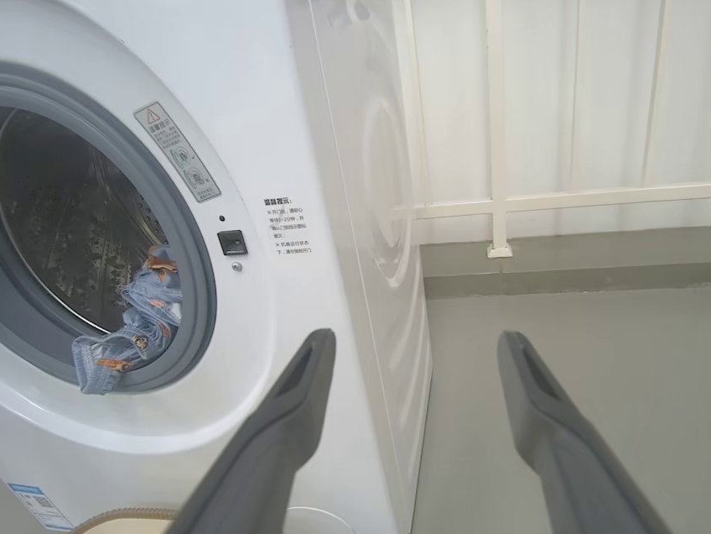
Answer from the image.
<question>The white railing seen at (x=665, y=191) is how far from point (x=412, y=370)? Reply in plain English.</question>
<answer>Around 910 mm.</answer>
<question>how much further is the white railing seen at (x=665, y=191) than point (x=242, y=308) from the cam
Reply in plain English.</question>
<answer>626 mm more distance.</answer>
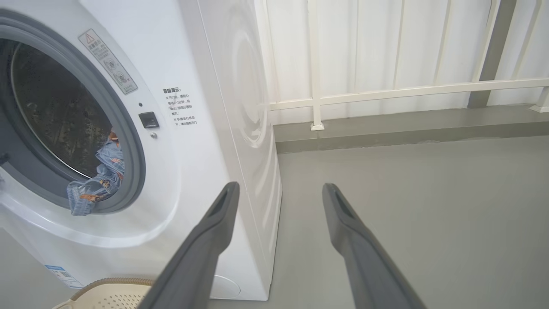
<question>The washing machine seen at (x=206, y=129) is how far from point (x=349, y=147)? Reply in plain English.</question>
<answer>Around 928 mm.</answer>
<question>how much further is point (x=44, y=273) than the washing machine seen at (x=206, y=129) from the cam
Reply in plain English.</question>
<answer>386 mm more distance.</answer>
